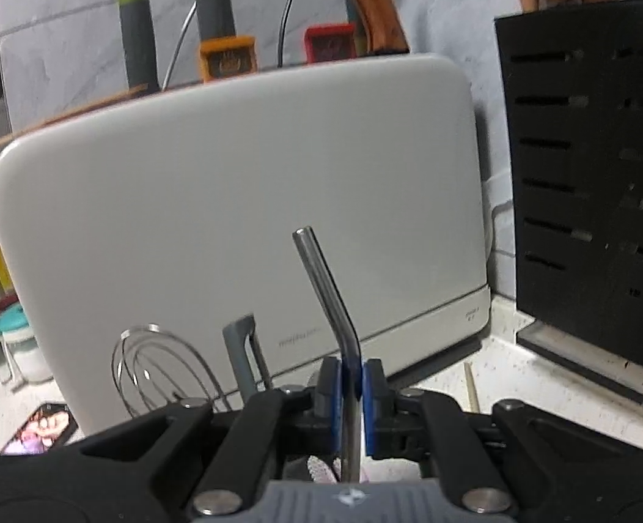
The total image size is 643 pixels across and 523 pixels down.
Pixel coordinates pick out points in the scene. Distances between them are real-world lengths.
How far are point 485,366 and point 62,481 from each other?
402 millimetres

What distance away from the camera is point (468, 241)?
401mm

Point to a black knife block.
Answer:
[617,191]

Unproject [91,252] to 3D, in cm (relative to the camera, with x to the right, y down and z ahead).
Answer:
(-14.6, -0.6, 26.5)

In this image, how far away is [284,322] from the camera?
0.336m

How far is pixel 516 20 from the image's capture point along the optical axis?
25.6cm

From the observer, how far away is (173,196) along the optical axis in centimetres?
28.1

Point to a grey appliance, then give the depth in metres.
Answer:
[238,216], 0.304 metres

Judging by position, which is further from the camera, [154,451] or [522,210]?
[522,210]

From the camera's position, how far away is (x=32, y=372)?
0.507 meters

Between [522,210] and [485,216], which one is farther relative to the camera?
[485,216]

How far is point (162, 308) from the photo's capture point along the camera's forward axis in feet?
0.964

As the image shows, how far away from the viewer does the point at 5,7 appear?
299mm

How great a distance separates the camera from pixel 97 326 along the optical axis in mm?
276

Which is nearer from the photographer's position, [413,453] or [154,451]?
[154,451]

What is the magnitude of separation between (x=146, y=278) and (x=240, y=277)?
6.5 centimetres

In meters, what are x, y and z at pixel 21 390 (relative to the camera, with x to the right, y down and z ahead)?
(-0.408, 0.171, 0.504)

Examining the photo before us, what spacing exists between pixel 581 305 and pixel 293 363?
21.8 centimetres

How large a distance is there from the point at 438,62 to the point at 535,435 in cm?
34.1
